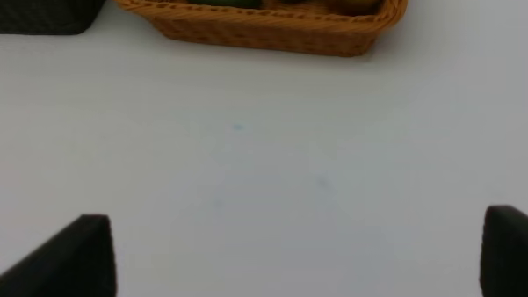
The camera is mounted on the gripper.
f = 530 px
**Compute the lateral displacement of the orange basket at (264, 30) from the center of the fingertips. Measure in centimeters. A rough figure will do.**
left: 2

**Along the gripper's pointing direction, how far is the fingertip plane from the orange basket at (264, 30) (centimeters)? A rough figure will do.**
43

